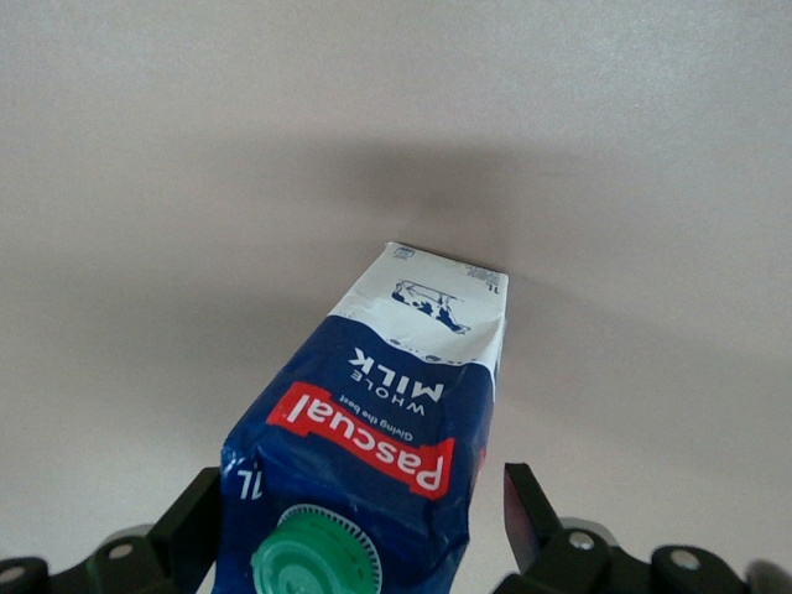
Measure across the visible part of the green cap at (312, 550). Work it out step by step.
True size ≈ 3.0 cm
Opposite edges: (258, 550), (373, 550)
Size in the image = 373 - 258 = 115 px
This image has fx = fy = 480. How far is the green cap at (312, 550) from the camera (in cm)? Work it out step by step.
Distance from the camera = focal length × true size / size in the image = 480 × 3.0 / 115 = 12.5 cm
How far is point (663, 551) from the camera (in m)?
0.101
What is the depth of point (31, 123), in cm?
31.8
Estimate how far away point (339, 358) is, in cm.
16.5
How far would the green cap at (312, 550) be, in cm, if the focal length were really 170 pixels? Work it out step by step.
Distance from the camera = focal length × true size / size in the image = 170 × 3.0 / 115 = 4.4 cm
